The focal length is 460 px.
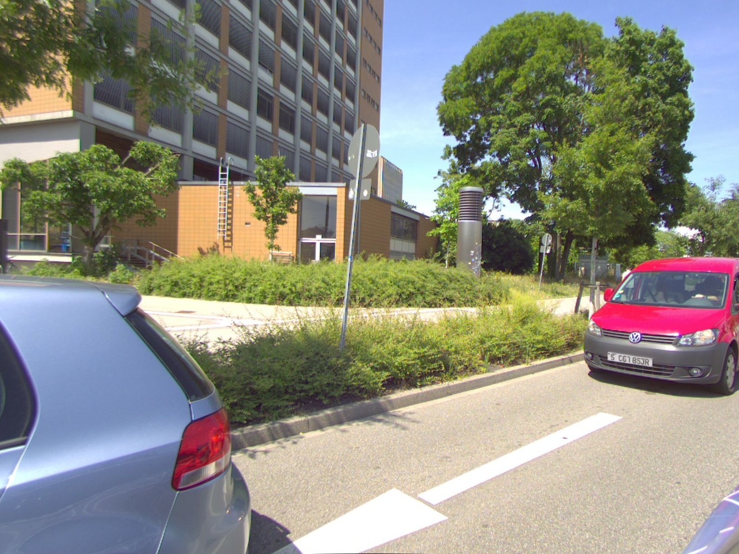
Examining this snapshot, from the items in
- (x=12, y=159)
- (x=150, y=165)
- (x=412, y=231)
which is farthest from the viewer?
(x=412, y=231)

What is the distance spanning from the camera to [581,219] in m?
10.2

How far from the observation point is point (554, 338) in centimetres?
783

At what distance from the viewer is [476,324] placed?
7.72 metres

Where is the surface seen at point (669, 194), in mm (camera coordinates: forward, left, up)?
(30242, -19898, 5232)

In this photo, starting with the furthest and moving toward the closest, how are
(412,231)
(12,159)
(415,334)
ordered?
(412,231), (12,159), (415,334)

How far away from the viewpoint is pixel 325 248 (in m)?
26.7

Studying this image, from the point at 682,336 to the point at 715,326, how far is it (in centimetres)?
42

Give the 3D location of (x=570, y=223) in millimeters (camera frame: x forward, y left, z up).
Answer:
(10825, -4759, 1222)

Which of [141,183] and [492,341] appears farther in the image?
[141,183]

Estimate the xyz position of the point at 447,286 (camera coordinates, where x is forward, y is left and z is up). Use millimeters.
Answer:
(15810, -2700, -298)

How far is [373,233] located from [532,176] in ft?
44.8

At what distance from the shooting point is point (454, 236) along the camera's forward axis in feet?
70.2

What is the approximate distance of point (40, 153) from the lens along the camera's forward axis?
22.7m

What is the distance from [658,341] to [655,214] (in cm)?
2984

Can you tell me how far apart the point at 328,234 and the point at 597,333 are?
70.2ft

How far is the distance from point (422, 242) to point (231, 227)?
15.4 metres

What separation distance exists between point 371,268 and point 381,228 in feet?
37.8

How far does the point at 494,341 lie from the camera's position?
6.93 m

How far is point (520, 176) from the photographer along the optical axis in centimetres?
3190

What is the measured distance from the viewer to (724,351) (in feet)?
18.4

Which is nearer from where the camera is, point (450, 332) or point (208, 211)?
point (450, 332)

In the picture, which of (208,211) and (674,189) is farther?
(674,189)
